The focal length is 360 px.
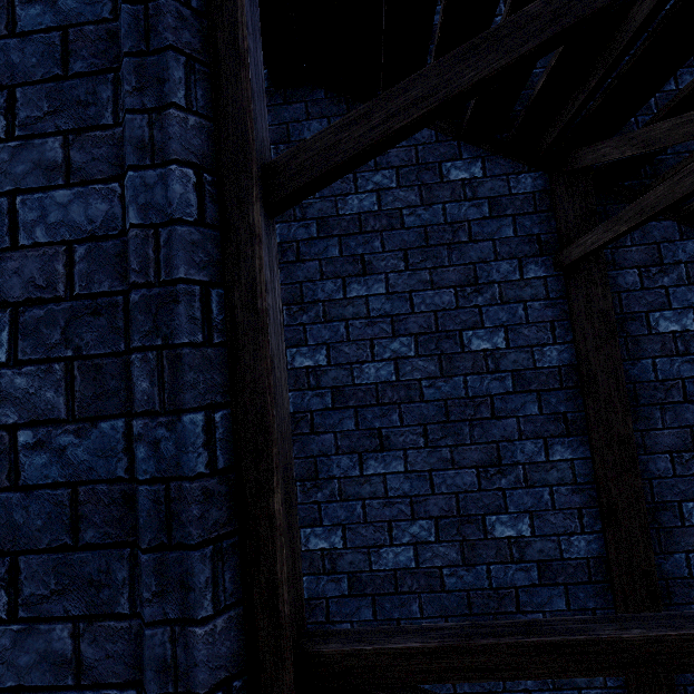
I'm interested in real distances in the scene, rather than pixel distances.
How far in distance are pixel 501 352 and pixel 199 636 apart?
272cm

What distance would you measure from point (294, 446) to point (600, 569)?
2586 mm

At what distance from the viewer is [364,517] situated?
292 centimetres

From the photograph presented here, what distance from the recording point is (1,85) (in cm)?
120

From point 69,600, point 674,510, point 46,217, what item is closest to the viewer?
point 69,600

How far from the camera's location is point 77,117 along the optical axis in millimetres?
1173

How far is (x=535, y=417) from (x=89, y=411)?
9.72ft

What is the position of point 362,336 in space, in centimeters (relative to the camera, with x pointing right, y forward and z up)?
(14, 305, 9)

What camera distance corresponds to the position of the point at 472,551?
2.84 m

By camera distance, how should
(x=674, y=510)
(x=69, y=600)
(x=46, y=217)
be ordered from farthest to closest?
(x=674, y=510), (x=46, y=217), (x=69, y=600)

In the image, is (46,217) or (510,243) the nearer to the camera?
(46,217)

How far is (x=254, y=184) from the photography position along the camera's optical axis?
45.3 inches

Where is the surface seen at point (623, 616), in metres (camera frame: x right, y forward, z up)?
(0.85, 1.09, -0.82)

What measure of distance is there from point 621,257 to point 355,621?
12.1 ft

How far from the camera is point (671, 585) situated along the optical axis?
2715 mm

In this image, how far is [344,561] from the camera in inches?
114

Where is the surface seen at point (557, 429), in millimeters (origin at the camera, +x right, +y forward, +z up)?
(1705, 2875, -665)

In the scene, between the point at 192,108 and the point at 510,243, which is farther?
the point at 510,243

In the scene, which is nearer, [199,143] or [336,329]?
[199,143]

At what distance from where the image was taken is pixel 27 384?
1104 mm

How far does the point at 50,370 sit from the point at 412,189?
291cm

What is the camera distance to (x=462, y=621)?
280cm

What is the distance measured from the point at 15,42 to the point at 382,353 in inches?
101
